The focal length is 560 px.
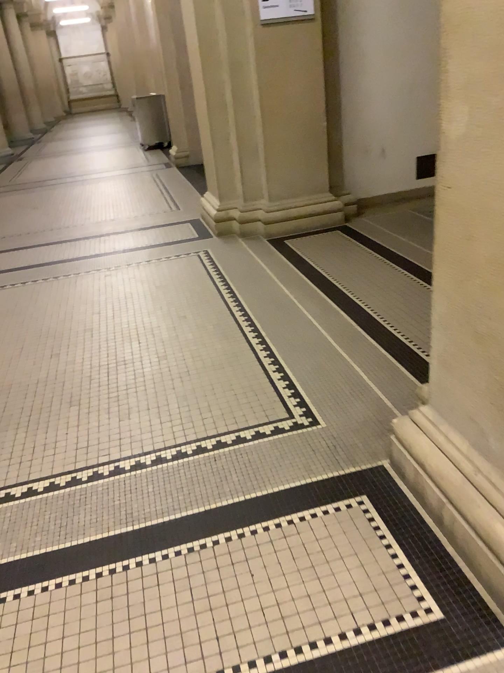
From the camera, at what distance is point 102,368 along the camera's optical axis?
9.54ft

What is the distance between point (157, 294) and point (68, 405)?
1.36m

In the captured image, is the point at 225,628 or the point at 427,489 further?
the point at 427,489

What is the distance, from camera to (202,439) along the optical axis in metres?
2.24

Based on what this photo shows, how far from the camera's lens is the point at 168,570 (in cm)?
167

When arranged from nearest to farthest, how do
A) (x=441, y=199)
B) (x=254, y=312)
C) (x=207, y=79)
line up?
(x=441, y=199) → (x=254, y=312) → (x=207, y=79)

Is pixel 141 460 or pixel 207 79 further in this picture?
pixel 207 79

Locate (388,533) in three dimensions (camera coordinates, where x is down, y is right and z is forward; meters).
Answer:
(0.62, 0.42, 1.70)

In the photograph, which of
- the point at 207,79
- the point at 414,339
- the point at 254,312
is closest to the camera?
the point at 414,339

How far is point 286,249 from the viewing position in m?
4.39

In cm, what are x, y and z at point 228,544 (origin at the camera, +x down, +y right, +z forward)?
(66, -7, 173)

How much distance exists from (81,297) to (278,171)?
1.95 metres

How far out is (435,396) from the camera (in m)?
1.75

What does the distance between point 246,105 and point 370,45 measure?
3.83ft

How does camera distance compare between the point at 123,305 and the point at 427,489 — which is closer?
the point at 427,489

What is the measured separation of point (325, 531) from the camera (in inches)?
68.3

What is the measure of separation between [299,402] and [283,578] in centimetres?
91

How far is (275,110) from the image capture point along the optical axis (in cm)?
446

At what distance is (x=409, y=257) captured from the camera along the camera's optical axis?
3885 mm

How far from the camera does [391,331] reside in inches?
114

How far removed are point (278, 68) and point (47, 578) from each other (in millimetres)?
3899

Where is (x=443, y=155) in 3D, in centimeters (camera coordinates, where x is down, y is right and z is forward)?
(-43, 47, 137)

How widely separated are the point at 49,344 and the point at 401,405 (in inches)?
80.2
